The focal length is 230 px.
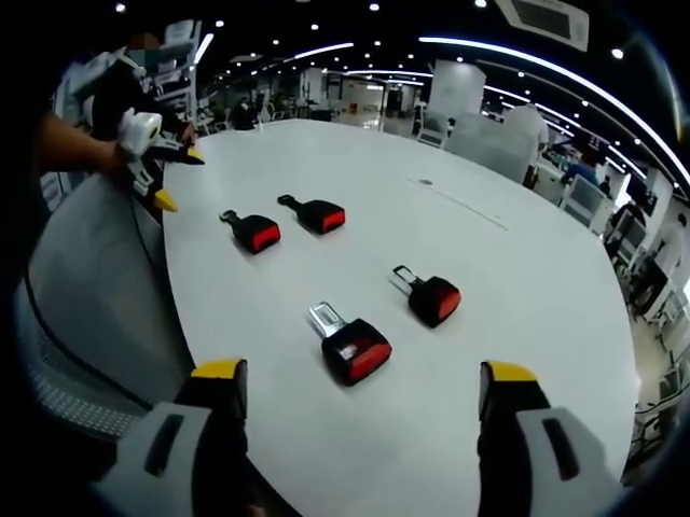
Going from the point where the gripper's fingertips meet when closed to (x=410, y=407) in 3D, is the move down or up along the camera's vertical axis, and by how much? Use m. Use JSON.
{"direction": "down", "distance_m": 0.064}

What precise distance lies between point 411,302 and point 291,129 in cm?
124.5

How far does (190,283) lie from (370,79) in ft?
22.706

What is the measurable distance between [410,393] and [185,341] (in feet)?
0.784

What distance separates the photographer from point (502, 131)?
825 mm

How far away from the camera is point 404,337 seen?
0.724 feet

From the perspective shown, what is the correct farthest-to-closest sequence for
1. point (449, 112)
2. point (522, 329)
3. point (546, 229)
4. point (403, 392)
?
point (449, 112) > point (546, 229) > point (522, 329) > point (403, 392)

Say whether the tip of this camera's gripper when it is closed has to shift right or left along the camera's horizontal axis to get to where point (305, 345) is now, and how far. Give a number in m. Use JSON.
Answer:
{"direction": "left", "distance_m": 0.049}

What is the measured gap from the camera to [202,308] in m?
0.219

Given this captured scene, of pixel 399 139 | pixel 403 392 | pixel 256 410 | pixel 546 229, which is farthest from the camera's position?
pixel 399 139

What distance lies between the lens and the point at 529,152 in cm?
75.9

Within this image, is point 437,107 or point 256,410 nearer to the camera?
point 256,410

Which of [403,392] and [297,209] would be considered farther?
[297,209]

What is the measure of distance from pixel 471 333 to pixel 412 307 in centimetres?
7.8

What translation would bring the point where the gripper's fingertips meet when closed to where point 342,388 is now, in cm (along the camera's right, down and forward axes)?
(-1.3, 4.7, 5.1)

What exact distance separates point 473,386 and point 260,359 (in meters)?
0.209

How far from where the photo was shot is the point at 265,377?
0.574 feet

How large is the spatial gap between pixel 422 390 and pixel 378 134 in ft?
4.119

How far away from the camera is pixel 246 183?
479 millimetres

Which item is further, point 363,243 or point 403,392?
point 363,243

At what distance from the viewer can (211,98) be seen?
3676mm

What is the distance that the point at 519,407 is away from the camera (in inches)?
2.20

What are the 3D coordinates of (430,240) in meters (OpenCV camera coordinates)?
(0.127, -0.036, 0.354)

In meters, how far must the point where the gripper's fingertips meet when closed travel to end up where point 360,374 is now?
0.058

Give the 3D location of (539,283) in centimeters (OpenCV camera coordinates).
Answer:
(32.9, 3.7, 30.1)

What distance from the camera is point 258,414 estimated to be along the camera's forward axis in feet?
0.485

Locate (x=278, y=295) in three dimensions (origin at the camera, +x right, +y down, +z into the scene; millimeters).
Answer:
(-84, 37, 247)
